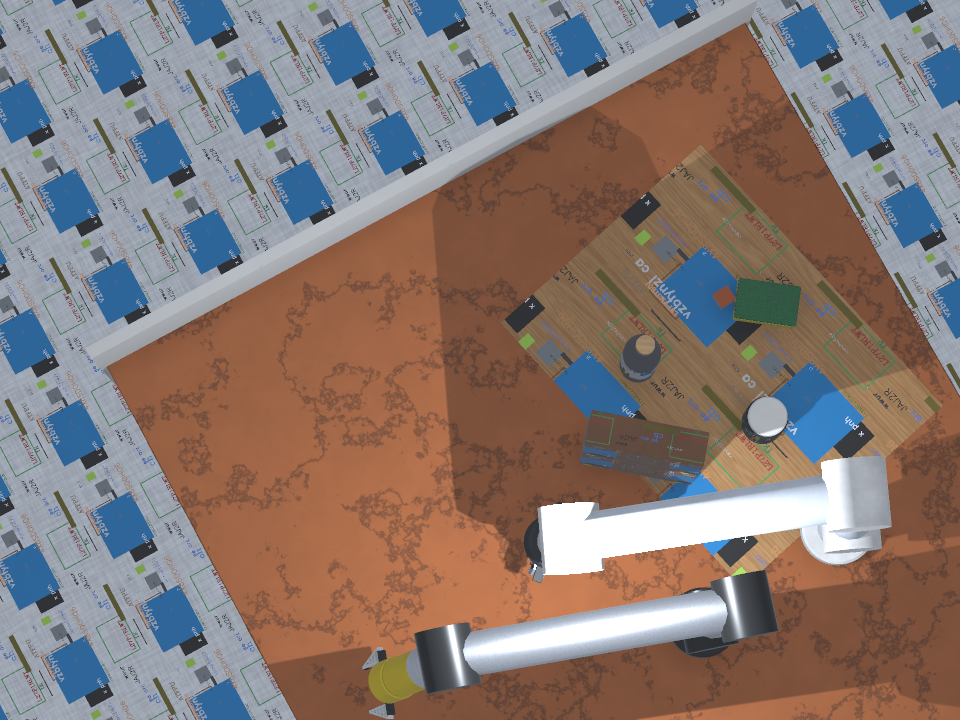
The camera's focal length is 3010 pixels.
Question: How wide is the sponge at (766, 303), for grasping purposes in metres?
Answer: 0.07

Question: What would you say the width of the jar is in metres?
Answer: 0.08

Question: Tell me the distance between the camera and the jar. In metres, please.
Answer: 4.80

